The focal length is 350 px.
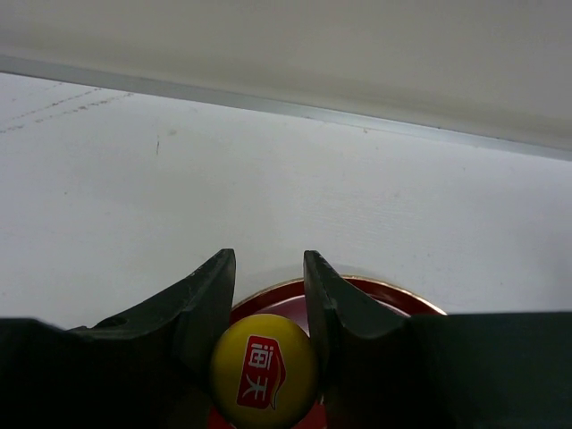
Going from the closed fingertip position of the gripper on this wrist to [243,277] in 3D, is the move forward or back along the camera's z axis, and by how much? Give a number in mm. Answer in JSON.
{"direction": "forward", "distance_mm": 172}

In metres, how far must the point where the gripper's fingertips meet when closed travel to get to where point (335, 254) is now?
0.199

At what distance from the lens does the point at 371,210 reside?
1.184ft

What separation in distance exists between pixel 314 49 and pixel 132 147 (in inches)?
8.39

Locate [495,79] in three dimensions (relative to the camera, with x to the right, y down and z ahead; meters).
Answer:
(0.224, -0.145, 0.356)

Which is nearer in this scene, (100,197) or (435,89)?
(100,197)

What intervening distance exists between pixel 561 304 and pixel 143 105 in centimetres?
48.0

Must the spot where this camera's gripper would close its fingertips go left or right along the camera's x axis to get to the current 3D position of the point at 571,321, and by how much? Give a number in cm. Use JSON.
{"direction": "right", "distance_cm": 3.3}

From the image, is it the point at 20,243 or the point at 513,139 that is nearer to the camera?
the point at 20,243

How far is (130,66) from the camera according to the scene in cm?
40.3

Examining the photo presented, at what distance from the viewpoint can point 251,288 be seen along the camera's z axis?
1.042 feet

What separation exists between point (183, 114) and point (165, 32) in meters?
0.083

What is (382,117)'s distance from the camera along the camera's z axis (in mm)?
419

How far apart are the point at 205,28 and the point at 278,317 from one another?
0.336 metres

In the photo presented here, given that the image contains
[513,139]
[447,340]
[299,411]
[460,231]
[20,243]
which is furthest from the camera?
[513,139]

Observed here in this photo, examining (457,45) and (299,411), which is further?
(457,45)

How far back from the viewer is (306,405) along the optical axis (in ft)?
0.320

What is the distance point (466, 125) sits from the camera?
1.391 ft

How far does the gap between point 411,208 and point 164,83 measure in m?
0.310

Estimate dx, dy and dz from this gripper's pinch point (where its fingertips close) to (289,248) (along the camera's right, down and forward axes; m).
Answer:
(0.014, 0.012, 0.187)

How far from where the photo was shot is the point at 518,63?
0.336 meters

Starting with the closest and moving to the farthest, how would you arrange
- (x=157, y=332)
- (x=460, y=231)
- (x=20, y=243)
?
1. (x=157, y=332)
2. (x=20, y=243)
3. (x=460, y=231)

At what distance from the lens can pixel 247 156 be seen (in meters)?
0.372

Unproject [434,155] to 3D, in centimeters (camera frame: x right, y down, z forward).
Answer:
(17.8, -7.4, 39.8)

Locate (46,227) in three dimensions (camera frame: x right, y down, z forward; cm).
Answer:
(-21.7, 0.7, 32.1)

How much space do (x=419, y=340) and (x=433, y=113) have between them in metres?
0.439

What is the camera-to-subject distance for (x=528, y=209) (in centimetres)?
38.0
